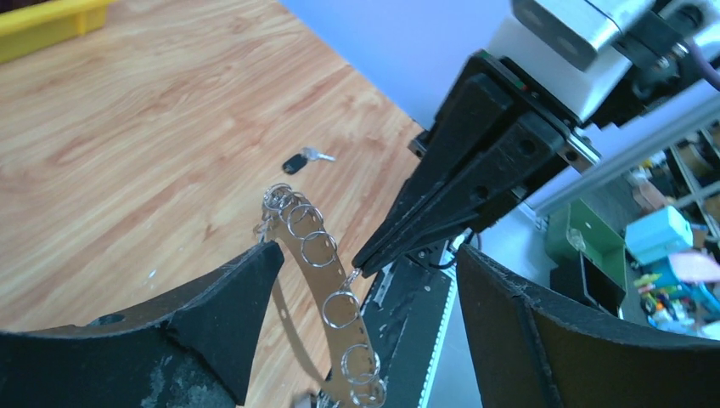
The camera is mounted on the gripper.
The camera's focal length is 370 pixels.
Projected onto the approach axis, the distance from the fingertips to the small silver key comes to 34.3 cm.
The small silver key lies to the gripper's left.
